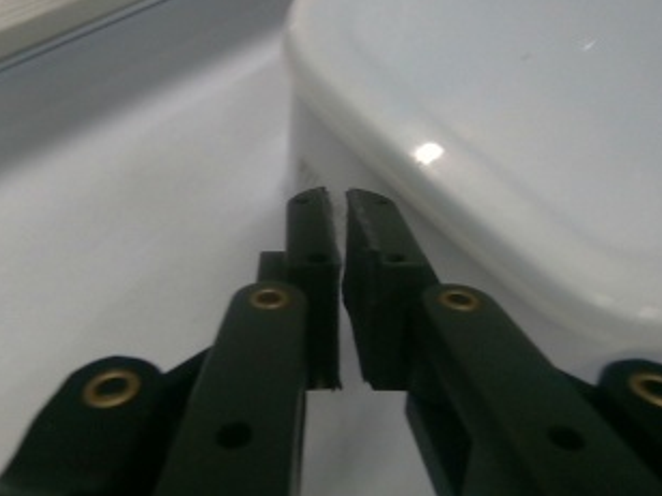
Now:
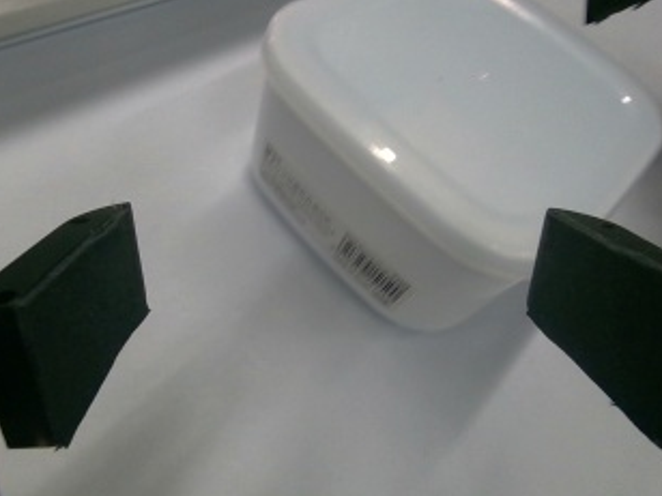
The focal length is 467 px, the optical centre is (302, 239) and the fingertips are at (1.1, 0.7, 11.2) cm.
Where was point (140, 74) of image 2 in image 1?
[158, 79]
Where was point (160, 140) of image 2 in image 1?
[183, 155]
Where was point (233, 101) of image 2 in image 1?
[262, 101]
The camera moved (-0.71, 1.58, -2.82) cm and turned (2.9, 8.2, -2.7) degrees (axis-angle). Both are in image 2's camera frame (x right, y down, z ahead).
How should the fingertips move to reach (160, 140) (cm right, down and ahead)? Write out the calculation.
In image 1: (183, 155)
Lens distortion: small
Corrected for the turn = (183, 155) rotated by (-2.9, -8.2, 2.7) degrees = (114, 168)
Shift in x = 114 - 160 = -46 px
Pixels from centre = 114 - 302 = -188 px
Depth = (focal length * move right - pixels from centre * move ahead) / shift = (467 * (-0.71) - (-188) * (-2.82)) / (-46) = (-331.57 - 530.16) / (-46) = -861.73 / (-46) = 18.7 cm
Right of the camera = (x - centre x) * depth / focal length = (160 - 302) * 18.7 / 467 = -5.7 cm
Down from the camera = (y - centre y) * depth / focal length = (140 - 239) * 18.7 / 467 = -4.0 cm
Offset = (right, down, depth) - fingertips = (-5.7, -4.0, 18.7) - (1.1, 0.7, 11.2) = (-6.8, -4.7, 7.5) cm
Would the fingertips close on that exact spot? no
